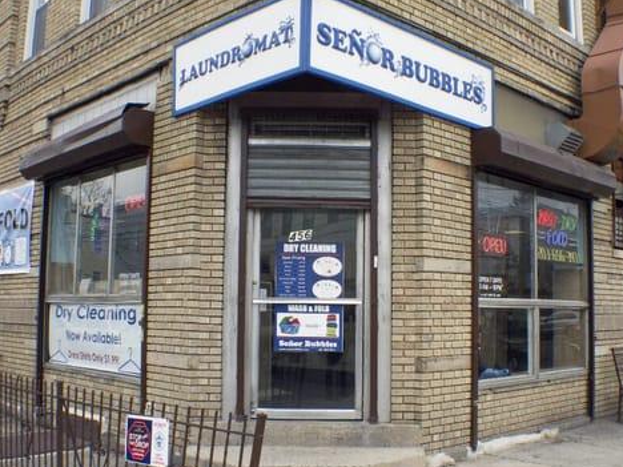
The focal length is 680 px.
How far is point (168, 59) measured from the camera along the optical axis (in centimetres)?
703

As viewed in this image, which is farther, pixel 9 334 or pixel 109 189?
pixel 9 334

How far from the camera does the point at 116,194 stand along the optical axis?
25.8 feet

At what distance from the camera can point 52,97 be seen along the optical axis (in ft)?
30.7

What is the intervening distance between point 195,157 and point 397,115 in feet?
6.37

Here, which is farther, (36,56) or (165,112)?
(36,56)

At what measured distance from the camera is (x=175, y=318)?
21.3 ft

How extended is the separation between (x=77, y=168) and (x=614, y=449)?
692 centimetres

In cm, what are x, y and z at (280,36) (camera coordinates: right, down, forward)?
(-25, -156, 546)

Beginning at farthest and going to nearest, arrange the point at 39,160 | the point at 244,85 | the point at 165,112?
1. the point at 39,160
2. the point at 165,112
3. the point at 244,85

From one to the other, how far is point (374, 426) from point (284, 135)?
2809mm

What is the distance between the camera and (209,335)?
6.23m

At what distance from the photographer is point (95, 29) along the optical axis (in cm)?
840

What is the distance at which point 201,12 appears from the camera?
6.72 m

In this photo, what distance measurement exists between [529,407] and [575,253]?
7.62ft

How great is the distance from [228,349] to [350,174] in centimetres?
197

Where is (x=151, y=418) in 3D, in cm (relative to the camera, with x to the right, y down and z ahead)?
(-104, 120, 446)

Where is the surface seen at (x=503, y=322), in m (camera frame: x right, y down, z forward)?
(2.12, 0.98, 7.48)

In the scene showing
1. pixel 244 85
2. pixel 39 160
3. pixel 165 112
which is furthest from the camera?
pixel 39 160

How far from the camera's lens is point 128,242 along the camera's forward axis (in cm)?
755

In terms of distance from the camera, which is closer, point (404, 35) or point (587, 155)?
point (404, 35)

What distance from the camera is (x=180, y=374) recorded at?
630 centimetres

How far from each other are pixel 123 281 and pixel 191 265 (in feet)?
5.16
